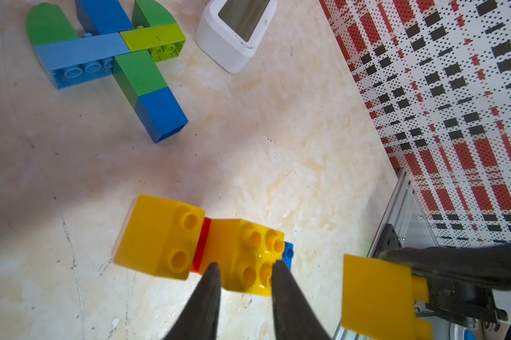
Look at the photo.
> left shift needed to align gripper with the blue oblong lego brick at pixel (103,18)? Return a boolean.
true
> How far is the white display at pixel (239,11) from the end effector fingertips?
I estimate 28.4 cm.
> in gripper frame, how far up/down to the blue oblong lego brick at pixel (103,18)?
Go 11.1 cm up.
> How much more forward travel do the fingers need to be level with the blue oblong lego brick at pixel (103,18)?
Around 15.5 cm forward.
